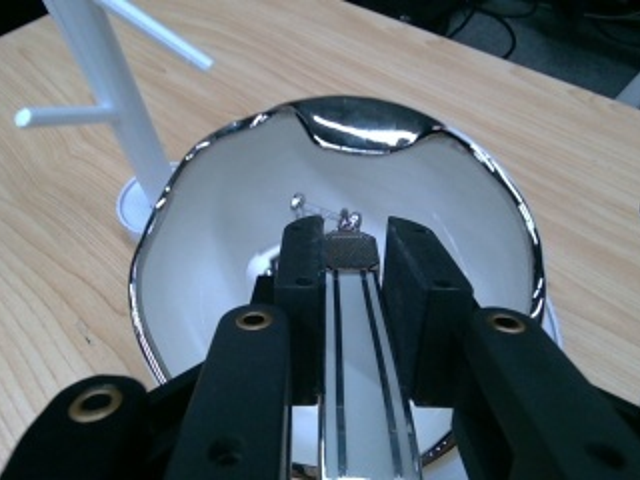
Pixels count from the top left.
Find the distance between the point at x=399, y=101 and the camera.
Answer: 32.5 cm
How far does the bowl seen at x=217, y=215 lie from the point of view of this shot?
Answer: 18.1 cm
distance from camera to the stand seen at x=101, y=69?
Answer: 18.4 cm
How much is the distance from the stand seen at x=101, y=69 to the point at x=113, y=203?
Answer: 11.5 cm
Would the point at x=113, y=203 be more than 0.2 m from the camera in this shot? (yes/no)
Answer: Yes
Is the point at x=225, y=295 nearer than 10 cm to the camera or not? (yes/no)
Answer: No
